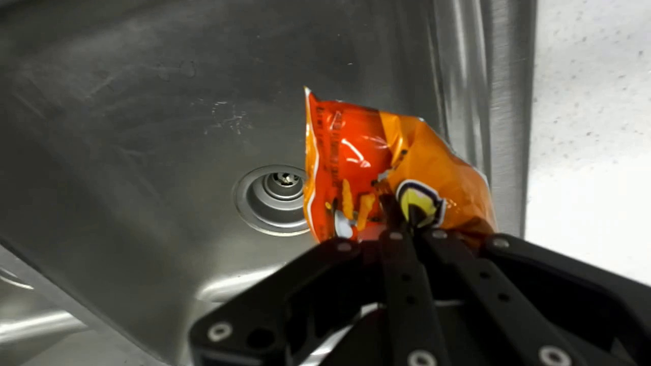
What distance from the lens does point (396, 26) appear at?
31.5cm

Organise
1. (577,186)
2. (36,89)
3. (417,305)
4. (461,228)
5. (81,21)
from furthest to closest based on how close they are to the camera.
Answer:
(36,89)
(81,21)
(577,186)
(461,228)
(417,305)

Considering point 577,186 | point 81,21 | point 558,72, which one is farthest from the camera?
point 81,21

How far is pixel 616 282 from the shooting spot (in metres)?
0.099

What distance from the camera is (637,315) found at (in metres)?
0.089

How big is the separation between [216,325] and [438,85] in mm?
190

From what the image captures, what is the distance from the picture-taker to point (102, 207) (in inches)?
16.27

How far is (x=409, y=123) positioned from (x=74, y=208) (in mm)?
366

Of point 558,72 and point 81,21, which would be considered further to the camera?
point 81,21

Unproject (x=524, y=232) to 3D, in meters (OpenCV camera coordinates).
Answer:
(0.159, 0.039, 0.302)

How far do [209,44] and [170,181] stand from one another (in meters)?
0.173

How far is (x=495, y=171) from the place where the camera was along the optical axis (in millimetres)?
256

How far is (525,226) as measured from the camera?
0.980 ft

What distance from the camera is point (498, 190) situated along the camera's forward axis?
26.8 cm

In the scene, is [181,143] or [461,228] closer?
[461,228]

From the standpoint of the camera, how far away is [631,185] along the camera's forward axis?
27.4 cm

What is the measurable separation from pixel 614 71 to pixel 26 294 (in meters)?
0.731

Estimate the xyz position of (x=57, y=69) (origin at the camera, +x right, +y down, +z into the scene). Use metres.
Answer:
(-0.241, -0.102, 0.333)

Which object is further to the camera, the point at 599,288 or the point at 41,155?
the point at 41,155

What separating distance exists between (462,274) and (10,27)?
1.278 feet

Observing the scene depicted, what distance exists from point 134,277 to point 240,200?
0.151 meters

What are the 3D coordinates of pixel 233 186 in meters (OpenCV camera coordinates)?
(-0.111, 0.003, 0.439)

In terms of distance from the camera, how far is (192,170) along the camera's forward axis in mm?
418
